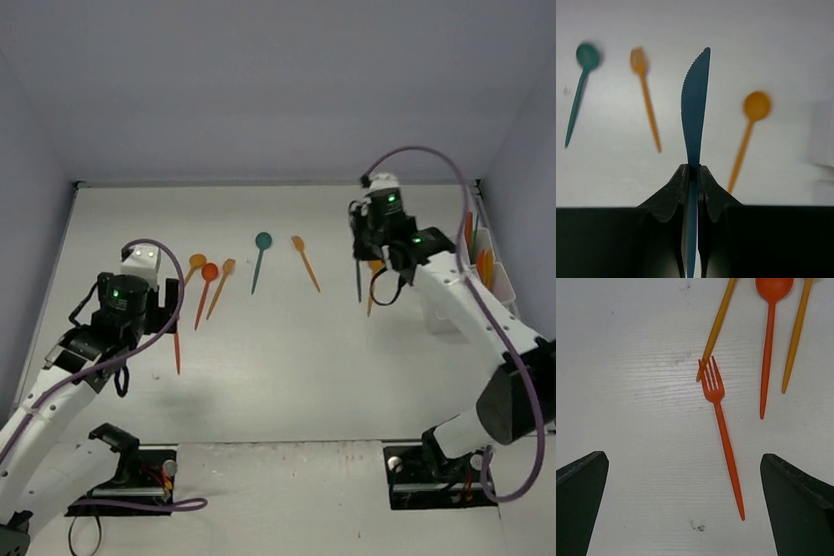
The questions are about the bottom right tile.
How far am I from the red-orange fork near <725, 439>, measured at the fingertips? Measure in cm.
17.0
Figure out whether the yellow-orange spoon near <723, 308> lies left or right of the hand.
right
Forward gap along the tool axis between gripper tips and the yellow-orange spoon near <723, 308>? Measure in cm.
23.0
